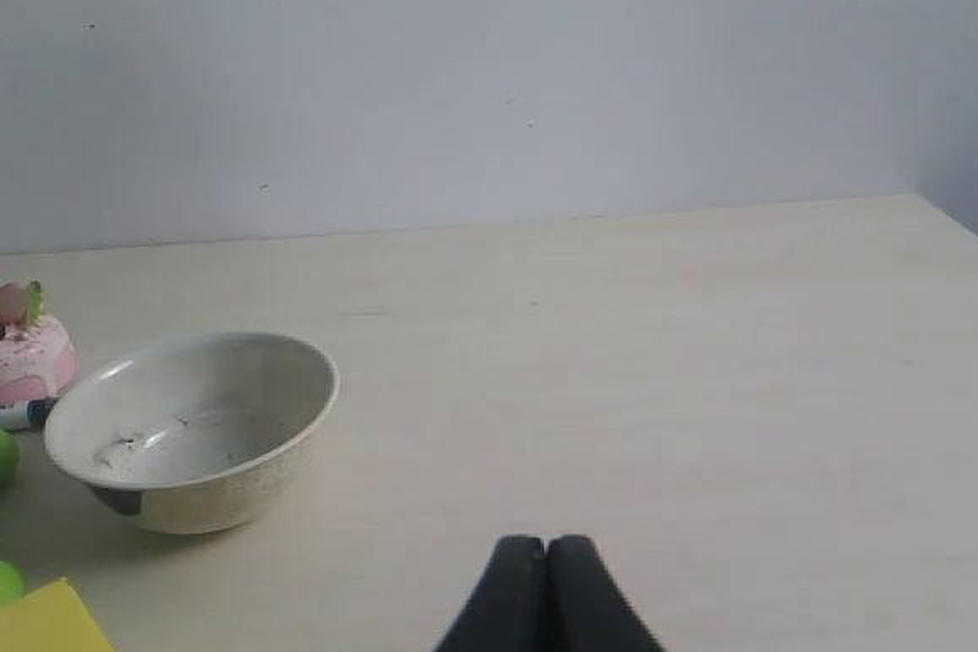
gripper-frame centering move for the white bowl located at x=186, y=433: 7.0 inches to the left; 4.3 inches down
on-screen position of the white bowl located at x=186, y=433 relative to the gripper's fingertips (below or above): above
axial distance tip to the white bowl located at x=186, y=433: 11.5 inches
